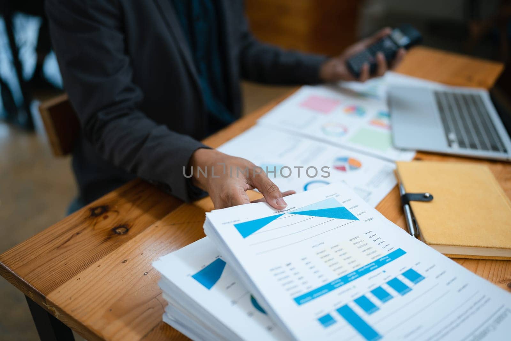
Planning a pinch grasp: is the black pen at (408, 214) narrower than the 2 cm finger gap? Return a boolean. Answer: True
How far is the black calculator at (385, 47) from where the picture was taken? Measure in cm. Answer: 114.3 cm, roughly.
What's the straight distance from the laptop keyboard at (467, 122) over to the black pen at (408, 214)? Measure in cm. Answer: About 33.6 cm apart.
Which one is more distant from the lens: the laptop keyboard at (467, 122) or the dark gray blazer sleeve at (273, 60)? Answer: I'd go with the dark gray blazer sleeve.
